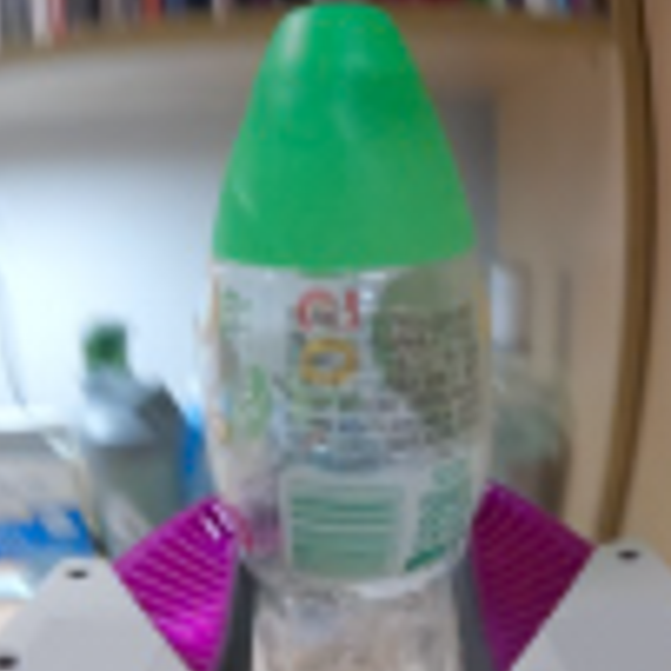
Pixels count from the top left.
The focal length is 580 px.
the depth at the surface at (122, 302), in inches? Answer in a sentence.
The range from the camera to the surface at (122, 302) is 27 in.
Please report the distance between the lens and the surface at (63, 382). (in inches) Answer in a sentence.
In camera coordinates, the surface at (63, 382) has a depth of 28 in.
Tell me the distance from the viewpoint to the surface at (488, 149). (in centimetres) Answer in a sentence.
The camera sees the surface at (488, 149) at a depth of 65 cm.
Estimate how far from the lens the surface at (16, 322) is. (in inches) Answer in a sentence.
Seen from the camera, the surface at (16, 322) lies at a depth of 27 in.
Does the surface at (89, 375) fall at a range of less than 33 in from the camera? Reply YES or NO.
YES
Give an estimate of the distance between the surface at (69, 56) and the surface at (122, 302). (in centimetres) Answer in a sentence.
The segment joining the surface at (69, 56) and the surface at (122, 302) has a length of 45 cm.
